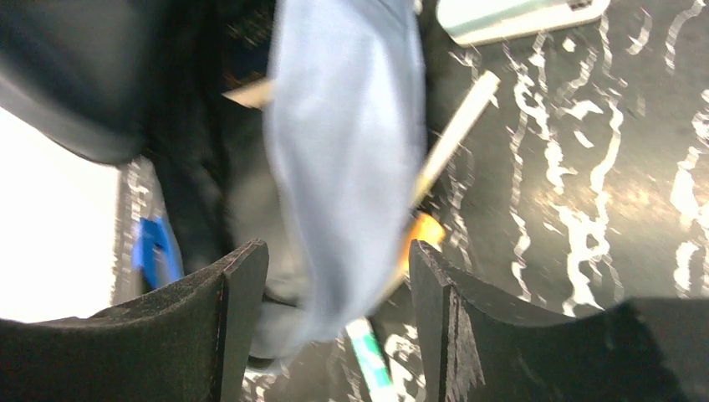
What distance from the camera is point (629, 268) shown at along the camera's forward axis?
224mm

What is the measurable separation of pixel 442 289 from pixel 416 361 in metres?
0.235

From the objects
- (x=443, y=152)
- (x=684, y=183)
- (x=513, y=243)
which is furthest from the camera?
(x=443, y=152)

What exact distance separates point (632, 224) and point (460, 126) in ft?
0.439

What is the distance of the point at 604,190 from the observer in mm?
234

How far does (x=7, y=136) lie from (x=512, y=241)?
2.392 feet

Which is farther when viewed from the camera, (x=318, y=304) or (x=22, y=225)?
(x=22, y=225)

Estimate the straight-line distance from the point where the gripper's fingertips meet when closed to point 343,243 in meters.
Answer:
0.096

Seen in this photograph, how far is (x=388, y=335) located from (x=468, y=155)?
0.168 metres

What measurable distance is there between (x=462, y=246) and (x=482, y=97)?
0.384 ft

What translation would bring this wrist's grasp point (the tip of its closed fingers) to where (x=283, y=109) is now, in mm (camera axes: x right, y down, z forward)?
(-36, -77, 76)

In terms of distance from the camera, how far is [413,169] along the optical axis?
243 millimetres

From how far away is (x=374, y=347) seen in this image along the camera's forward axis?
31.0 cm

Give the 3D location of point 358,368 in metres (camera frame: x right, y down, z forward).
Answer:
(0.003, 0.150, 0.331)

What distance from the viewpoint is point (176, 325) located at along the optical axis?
7.3 cm

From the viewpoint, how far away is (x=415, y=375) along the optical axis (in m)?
0.300

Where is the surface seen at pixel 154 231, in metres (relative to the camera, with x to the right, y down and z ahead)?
(-0.290, 0.039, 0.521)

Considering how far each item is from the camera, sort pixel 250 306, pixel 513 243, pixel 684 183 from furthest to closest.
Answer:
pixel 513 243
pixel 684 183
pixel 250 306

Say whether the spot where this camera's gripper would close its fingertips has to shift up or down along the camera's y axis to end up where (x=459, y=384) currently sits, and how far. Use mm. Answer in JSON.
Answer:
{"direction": "down", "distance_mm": 23}

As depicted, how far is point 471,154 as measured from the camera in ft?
0.940

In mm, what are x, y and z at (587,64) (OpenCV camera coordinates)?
(158, -96, 245)

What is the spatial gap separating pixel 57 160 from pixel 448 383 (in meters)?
0.748

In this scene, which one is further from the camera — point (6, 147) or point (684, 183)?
point (6, 147)

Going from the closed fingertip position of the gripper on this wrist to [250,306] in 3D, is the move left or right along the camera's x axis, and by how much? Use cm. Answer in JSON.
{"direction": "left", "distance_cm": 2.8}

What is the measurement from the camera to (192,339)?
0.262 feet

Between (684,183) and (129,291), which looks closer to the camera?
(684,183)

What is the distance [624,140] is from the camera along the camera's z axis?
230 millimetres
